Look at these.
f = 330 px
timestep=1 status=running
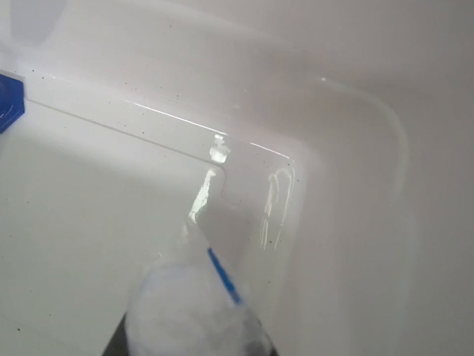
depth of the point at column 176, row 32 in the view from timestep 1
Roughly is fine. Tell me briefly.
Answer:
It's roughly 12 cm from the lens.
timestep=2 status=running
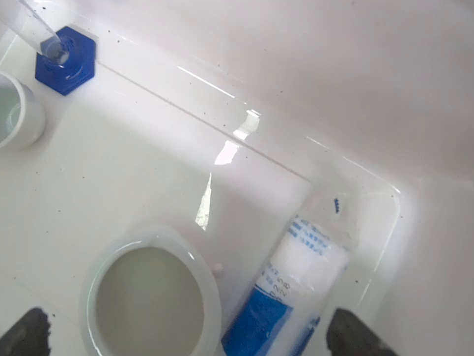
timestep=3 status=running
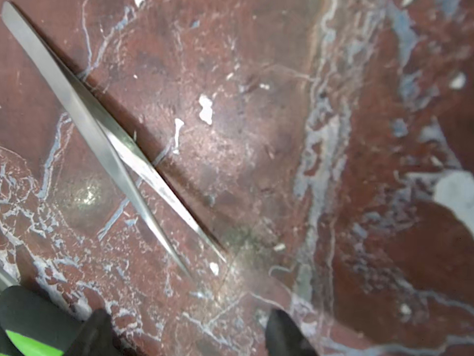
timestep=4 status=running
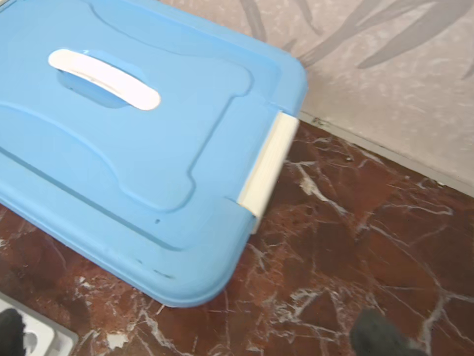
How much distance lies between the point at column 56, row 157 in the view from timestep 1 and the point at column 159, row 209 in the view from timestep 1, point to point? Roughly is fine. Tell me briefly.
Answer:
Close to 8 cm.
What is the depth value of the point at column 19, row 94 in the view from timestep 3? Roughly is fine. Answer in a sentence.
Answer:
The camera is 14 cm from the point at column 19, row 94 in the view from timestep 3.
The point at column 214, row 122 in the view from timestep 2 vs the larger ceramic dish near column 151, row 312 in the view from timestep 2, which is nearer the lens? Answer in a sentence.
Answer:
The larger ceramic dish near column 151, row 312 in the view from timestep 2 sits closer.
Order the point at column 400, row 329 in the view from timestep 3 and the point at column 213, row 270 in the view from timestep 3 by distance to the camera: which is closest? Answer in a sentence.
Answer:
The point at column 400, row 329 in the view from timestep 3 sits closer.
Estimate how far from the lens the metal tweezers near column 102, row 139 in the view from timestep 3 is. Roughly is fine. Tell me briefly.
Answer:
Roughly 12 cm from the viewpoint.
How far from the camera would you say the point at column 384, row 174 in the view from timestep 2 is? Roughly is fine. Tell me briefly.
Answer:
It's roughly 20 cm from the lens.
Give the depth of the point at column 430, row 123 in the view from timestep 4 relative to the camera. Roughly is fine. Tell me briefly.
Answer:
Close to 51 cm.
